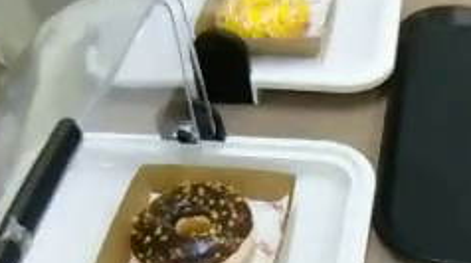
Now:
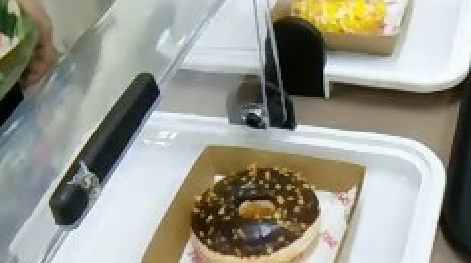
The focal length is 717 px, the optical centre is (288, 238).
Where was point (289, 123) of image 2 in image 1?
[219, 136]
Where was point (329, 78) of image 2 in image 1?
[257, 85]
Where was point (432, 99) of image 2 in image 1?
[359, 98]
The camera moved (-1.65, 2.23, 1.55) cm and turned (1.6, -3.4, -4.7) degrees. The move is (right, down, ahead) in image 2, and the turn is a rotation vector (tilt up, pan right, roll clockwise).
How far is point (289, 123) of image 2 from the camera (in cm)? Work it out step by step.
In image 1: (219, 136)
Lens distortion: small
With the camera's turn undone = (219, 136) rotated by (-1.6, 3.4, 4.7) degrees = (270, 153)
Shift in y = 153 - 123 = 30 px
Pixels from centre = 153 - 238 = -85 px
Depth = (focal length * move down - pixels from centre * move ahead) / shift = (717 * 2.23 - (-85) * 1.55) / 30 = (1598.91 - (-131.75)) / 30 = 1730.66 / 30 = 57.7 cm
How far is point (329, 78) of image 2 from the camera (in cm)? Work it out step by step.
In image 1: (257, 85)
Lens distortion: small
With the camera's turn undone = (257, 85) rotated by (-1.6, 3.4, 4.7) degrees = (311, 106)
Shift in y = 106 - 78 = 28 px
Pixels from centre = 106 - 238 = -132 px
Depth = (focal length * move down - pixels from centre * move ahead) / shift = (717 * 2.23 - (-132) * 1.55) / 28 = (1598.91 - (-204.6)) / 28 = 1803.51 / 28 = 64.4 cm
